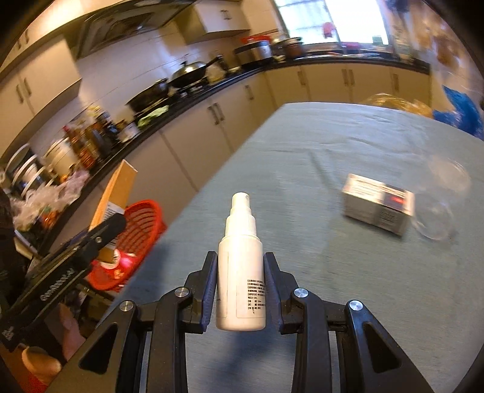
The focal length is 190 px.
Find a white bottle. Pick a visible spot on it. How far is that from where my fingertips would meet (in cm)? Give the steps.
Where the fingertips would meet: at (239, 259), depth: about 12.9 cm
White bottle: at (241, 287), depth: about 9.5 cm
Ahead = object depth - fingertip depth = 9.5 - 12.9 = -3.4 cm
Right of the fingertips: about 0.1 cm
Down from the fingertips: about 0.7 cm
Straight-line distance = sqrt(ahead^2 + right^2 + down^2) = sqrt((-3.4)^2 + 0.1^2 + 0.7^2) = 3.5 cm
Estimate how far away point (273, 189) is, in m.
0.250
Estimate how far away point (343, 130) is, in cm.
29.7
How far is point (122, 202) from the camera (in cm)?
16.2
